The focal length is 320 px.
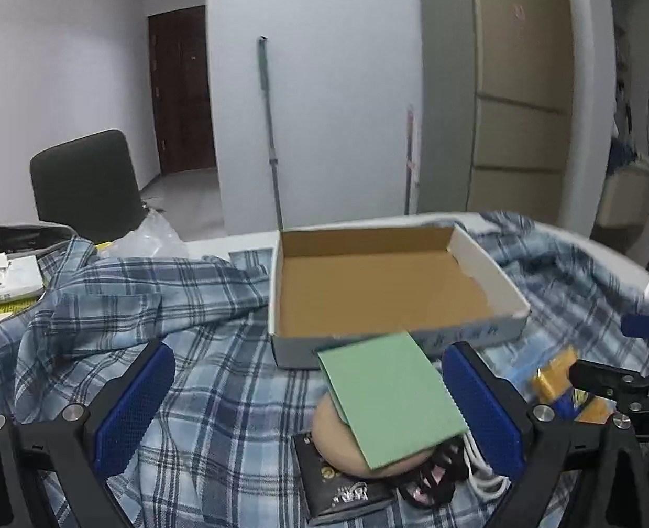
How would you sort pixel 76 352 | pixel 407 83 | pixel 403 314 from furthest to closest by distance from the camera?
pixel 407 83 → pixel 403 314 → pixel 76 352

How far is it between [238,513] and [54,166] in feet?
3.255

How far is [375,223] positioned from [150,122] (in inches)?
152.30

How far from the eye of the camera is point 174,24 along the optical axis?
9.092ft

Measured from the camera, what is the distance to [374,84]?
1.251 metres

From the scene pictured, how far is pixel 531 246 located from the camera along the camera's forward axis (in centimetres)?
37.1

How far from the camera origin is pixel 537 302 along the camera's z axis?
0.310m

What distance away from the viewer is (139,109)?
9.542ft

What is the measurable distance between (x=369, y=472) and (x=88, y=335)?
26.1 cm

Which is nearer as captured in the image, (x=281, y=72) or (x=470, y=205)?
(x=470, y=205)

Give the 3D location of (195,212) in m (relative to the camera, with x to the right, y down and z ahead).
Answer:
(-1.114, -0.438, 2.598)

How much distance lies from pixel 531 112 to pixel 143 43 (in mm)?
4022

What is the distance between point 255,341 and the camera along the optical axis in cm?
29.2

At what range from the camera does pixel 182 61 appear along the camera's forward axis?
9.935 feet

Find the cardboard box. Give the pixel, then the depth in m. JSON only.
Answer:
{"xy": [383, 284], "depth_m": 0.363}

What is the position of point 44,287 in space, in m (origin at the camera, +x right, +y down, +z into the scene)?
(-0.351, 0.035, 0.290)

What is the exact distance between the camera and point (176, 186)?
3268 mm

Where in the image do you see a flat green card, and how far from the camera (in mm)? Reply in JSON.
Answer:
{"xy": [390, 402], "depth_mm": 179}

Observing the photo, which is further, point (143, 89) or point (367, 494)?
point (143, 89)
